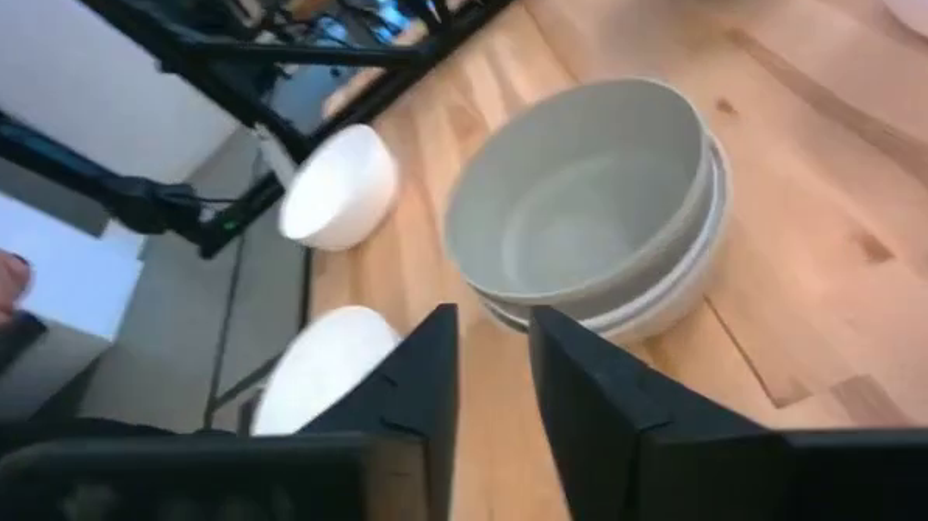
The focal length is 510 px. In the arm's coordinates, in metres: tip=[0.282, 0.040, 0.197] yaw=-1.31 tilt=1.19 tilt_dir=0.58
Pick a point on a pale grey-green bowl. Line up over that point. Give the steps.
Pale grey-green bowl: pixel (575, 195)
Spot straight below the gripper: (763, 514)
Offset right in the image ≈ -0.045 m
Offset up in the image ≈ 0.217 m
Image right, in the arm's axes = (cos(yaw), sin(yaw)) = (cos(-1.31), sin(-1.31)) = (0.258, -0.966)
Image up, in the arm's axes = (-sin(yaw), cos(yaw)) = (0.966, 0.258)
Move = offset right * image right + offset up * image up = -0.045 * (0.258, -0.966) + 0.217 * (0.966, 0.258) = (0.198, 0.099) m
Goal = tip + move = (0.282, 0.040) + (0.198, 0.099) = (0.480, 0.139) m
Length of the move = sqrt(0.198^2 + 0.099^2) = 0.221 m
Already lined up (within 0.02 m)? 0.221 >= 0.02, so no
